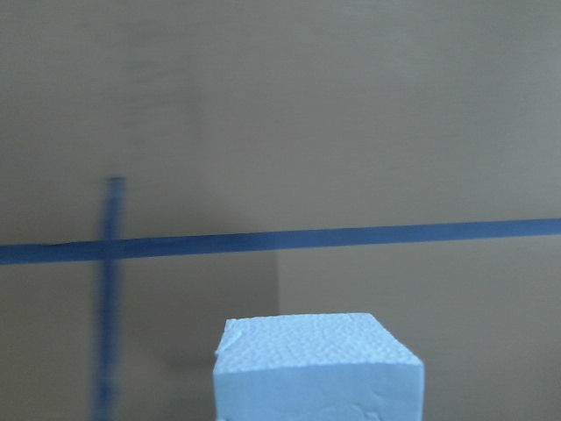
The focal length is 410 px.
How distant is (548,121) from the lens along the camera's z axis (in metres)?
0.25

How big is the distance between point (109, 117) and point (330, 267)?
5.51 inches

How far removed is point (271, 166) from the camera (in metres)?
0.22

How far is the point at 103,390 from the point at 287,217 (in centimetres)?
12.7

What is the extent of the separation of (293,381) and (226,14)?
189 millimetres

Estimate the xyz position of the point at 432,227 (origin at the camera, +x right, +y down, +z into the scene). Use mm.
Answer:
(86, 8, 233)

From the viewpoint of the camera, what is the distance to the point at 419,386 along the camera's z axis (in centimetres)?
12.9

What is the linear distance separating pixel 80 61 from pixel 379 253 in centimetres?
18.8

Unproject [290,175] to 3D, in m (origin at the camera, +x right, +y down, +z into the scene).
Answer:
(0.005, -0.020, 0.222)

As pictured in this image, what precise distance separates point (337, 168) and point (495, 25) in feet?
0.43

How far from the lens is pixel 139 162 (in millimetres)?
210

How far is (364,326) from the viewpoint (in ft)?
0.49

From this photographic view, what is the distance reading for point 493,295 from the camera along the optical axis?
0.776 ft

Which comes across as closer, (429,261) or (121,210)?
(121,210)

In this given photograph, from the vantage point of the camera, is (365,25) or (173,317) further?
(365,25)

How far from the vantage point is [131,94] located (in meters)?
0.21

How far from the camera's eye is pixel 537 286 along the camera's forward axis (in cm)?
24.1

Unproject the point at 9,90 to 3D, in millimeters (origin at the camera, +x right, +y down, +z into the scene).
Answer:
(-136, -61, 203)

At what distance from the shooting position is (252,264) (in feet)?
0.71

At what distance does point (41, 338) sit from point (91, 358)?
0.085 feet
